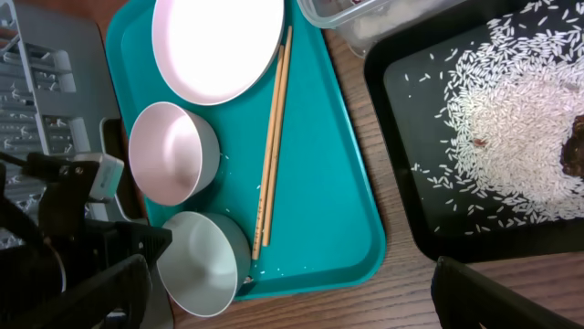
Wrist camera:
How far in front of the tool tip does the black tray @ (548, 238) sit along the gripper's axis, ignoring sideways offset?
10.8 cm
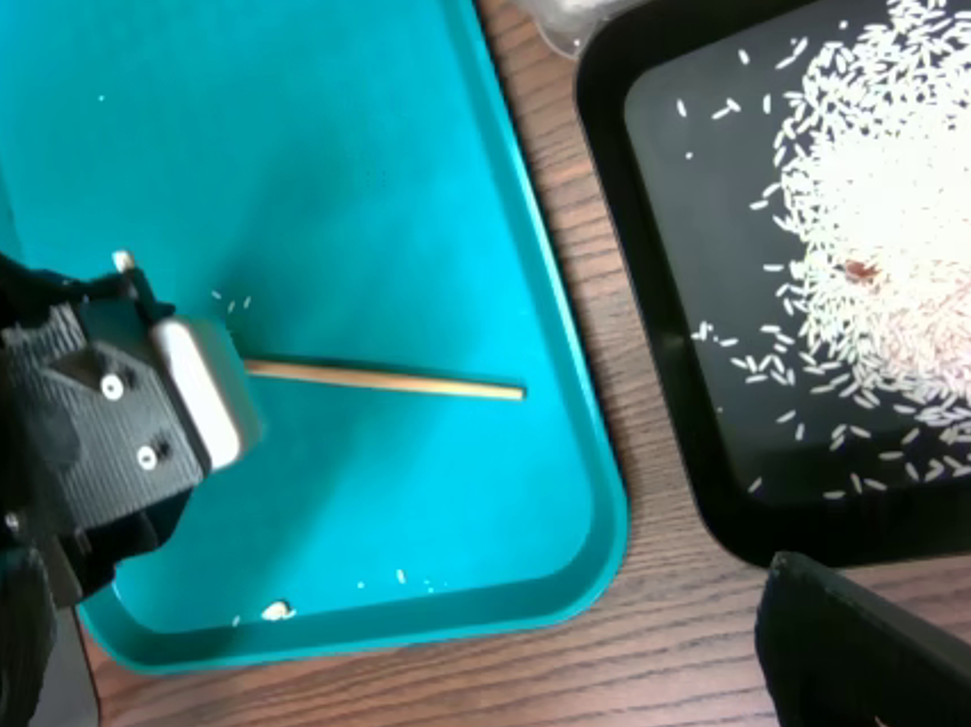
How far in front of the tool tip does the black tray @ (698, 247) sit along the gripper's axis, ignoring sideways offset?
18.5 cm
